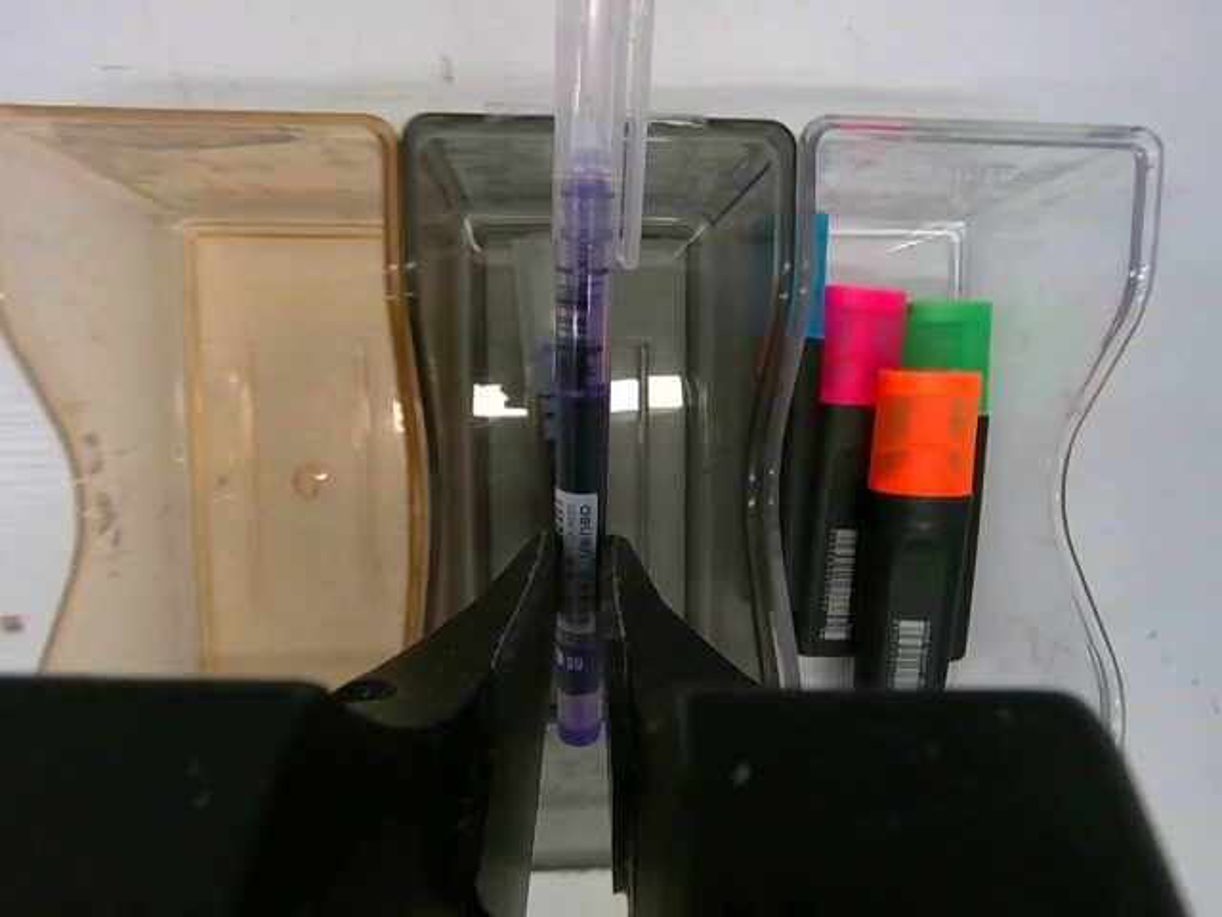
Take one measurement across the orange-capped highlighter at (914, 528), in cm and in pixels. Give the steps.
Physical size ≈ 2.7 cm
Endpoints: (864, 523), (966, 535)
Size in pixels = sqrt((966 - 864)^2 + (535 - 523)^2) = 103 px
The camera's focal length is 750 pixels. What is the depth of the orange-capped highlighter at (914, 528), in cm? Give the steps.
Depth = focal length * physical size / size in pixels = 750 * 2.7 / 103 = 19.7 cm
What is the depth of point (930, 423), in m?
0.193
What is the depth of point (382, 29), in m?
0.203
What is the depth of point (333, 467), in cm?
21.3
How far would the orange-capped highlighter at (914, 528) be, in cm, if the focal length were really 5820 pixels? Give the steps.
Depth = focal length * physical size / size in pixels = 5820 * 2.7 / 103 = 152.6 cm
